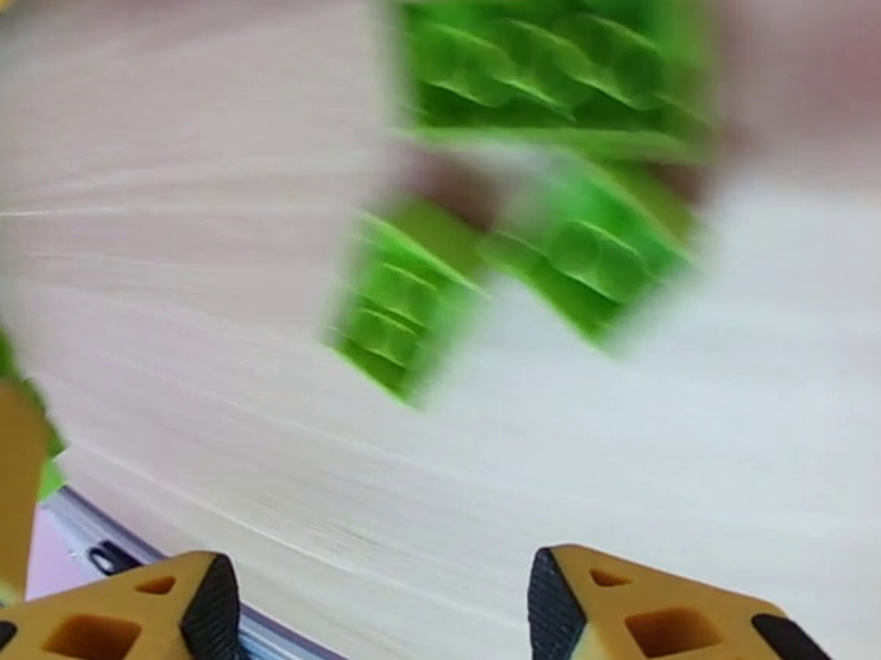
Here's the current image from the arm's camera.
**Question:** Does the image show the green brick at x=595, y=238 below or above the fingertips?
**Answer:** Above

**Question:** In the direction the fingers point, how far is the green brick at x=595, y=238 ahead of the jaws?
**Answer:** 5 cm

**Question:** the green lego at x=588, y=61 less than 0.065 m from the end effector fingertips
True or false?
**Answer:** False

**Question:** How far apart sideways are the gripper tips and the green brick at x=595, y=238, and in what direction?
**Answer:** Right: 4 cm

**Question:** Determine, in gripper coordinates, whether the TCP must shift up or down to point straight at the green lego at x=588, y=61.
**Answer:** Up

